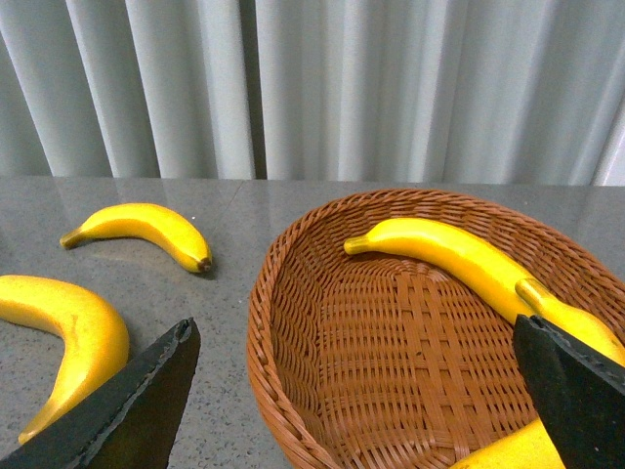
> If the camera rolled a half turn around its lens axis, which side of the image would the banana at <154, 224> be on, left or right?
Right
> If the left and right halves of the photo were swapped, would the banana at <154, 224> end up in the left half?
No
